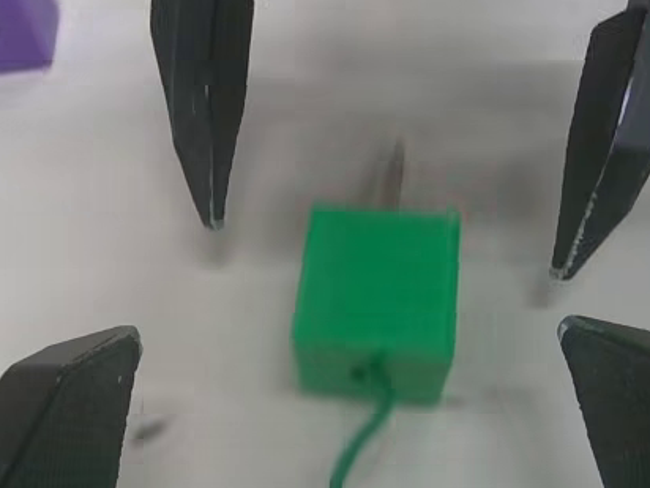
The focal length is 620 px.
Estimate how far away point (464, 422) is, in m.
0.130
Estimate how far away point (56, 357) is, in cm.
8.1
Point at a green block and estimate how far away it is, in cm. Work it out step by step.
Pixel: (377, 291)
Endpoints: (298, 301), (454, 309)
Span in pixels = sqrt((454 - 298)**2 + (309 - 301)**2) = 156 px
Real span ~ 2.9 cm
Depth = focal length * real span / span in pixels = 620 * 2.9 / 156 = 11.5 cm
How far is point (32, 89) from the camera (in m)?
0.217
